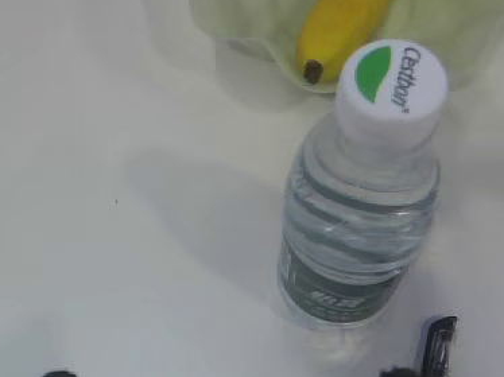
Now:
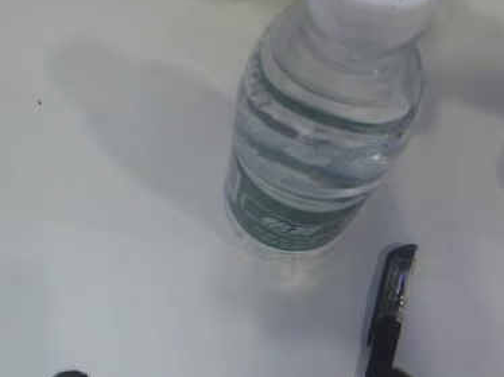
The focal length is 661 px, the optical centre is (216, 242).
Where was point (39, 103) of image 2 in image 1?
[118, 201]
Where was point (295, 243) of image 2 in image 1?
[342, 314]
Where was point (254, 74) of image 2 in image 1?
[298, 172]
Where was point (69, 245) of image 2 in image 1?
[143, 322]
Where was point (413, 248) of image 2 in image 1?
[453, 319]
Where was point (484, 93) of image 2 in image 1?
out of view
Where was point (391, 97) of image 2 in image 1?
[412, 184]
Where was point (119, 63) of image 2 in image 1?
[184, 166]
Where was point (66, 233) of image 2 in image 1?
[141, 312]
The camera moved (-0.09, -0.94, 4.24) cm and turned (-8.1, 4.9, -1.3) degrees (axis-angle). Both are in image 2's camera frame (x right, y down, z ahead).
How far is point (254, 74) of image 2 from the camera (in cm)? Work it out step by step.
Same point in image 1: (298, 172)
Lens distortion: small
Without the rotation = (298, 172) rotated by (8.1, -4.9, 1.3) degrees = (245, 78)
Disparity in x = 245 - 254 = -9 px, too small to triangulate
Estimated depth ≈ 20.5 cm
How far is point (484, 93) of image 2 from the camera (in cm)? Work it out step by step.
Same point in image 1: out of view, so can't triangulate
Estimated depth ≈ 34.7 cm
